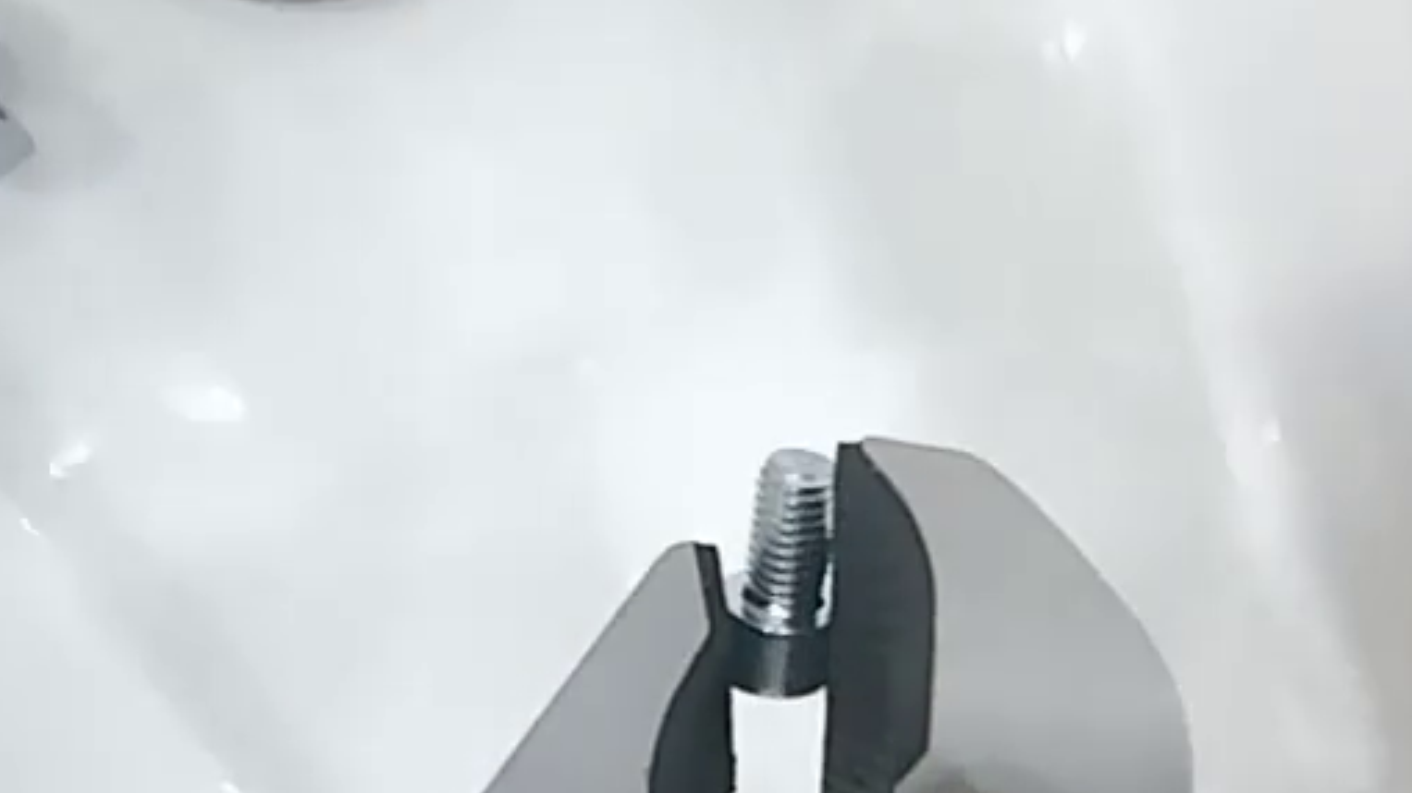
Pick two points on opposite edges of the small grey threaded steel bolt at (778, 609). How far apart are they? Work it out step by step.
Actual span ≈ 2.3 cm
Edges: (772, 698), (791, 446)
Span in pixels = √((791 - 772)² + (698 - 446)²) = 253 px
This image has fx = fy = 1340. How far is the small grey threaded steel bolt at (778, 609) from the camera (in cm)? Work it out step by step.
Distance from the camera = focal length × actual span / span in pixels = 1340 × 2.3 / 253 = 12.2 cm
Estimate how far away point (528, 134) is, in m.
0.18
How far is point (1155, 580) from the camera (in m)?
0.21
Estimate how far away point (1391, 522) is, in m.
0.21
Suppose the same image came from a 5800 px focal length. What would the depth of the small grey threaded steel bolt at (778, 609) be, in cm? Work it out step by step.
Distance from the camera = focal length × actual span / span in pixels = 5800 × 2.3 / 253 = 52.7 cm
